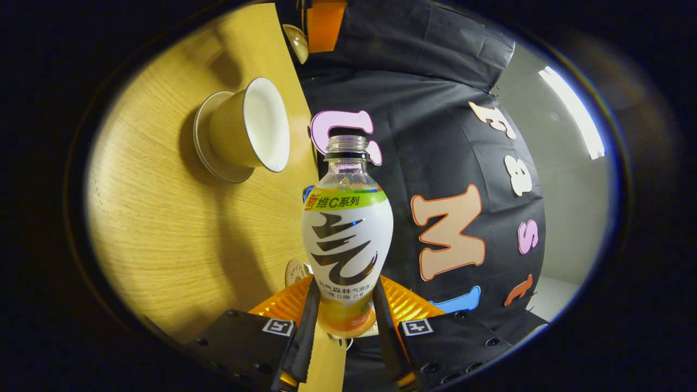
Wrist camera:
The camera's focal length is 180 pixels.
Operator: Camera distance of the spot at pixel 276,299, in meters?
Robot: 0.089 meters
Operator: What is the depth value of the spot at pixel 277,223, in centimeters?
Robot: 23.3 centimeters
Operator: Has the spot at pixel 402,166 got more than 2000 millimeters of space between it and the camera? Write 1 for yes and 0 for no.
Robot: 0
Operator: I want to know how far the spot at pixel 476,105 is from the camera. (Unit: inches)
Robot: 31.3 inches
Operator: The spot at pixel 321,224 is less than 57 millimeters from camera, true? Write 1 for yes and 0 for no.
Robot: 0
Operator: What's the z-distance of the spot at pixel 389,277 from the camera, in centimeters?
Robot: 58.5 centimeters
